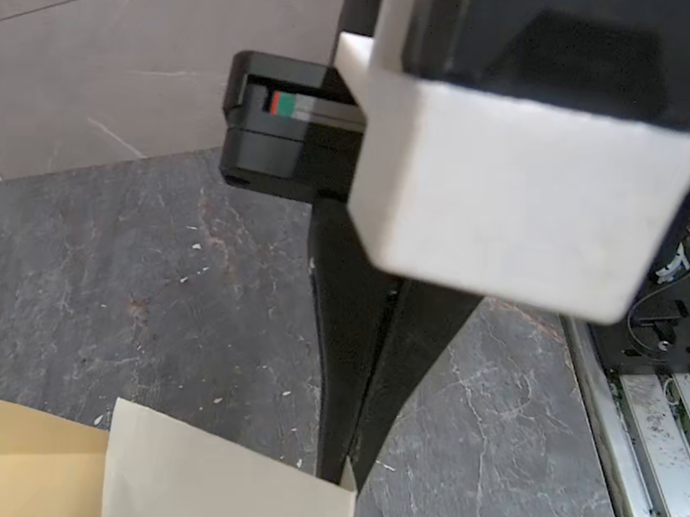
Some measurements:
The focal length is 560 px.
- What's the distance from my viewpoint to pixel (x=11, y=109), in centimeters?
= 74.2
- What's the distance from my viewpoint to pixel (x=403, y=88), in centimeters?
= 6.8
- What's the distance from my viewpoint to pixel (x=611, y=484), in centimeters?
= 36.8
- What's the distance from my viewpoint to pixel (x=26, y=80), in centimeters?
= 71.9
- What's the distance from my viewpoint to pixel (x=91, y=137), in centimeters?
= 77.3
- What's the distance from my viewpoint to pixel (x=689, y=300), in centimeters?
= 44.6
